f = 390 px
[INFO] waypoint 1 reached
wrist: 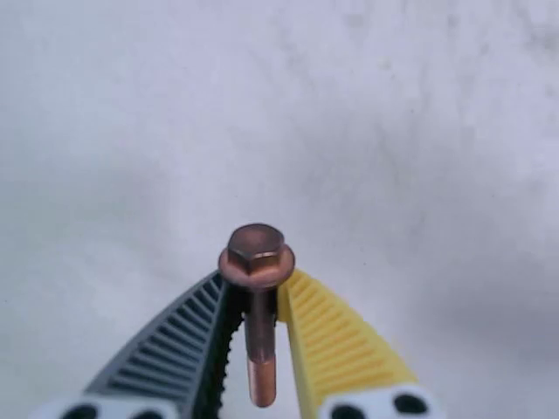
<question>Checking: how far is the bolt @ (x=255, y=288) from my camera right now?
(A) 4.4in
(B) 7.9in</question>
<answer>A</answer>
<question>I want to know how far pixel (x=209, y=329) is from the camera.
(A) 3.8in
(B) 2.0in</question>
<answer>A</answer>
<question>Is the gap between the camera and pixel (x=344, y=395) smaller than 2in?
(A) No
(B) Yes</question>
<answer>A</answer>
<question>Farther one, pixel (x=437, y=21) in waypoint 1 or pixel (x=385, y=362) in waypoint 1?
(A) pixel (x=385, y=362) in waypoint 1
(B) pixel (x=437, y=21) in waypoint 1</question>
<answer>B</answer>
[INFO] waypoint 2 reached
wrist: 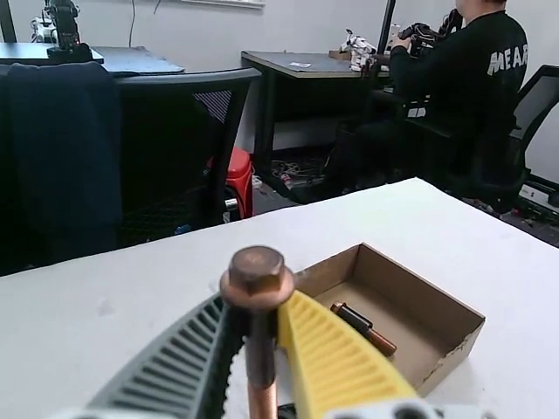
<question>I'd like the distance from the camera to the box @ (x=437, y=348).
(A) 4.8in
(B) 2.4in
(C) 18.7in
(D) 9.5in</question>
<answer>C</answer>
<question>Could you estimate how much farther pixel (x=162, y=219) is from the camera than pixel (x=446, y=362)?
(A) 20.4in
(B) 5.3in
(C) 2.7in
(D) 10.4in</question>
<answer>A</answer>
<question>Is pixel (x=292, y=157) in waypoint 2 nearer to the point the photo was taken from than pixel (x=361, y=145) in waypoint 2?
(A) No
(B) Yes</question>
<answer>A</answer>
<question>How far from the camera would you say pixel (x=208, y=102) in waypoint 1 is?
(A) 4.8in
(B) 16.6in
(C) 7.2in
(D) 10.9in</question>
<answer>C</answer>
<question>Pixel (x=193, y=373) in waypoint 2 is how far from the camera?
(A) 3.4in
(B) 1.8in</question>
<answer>A</answer>
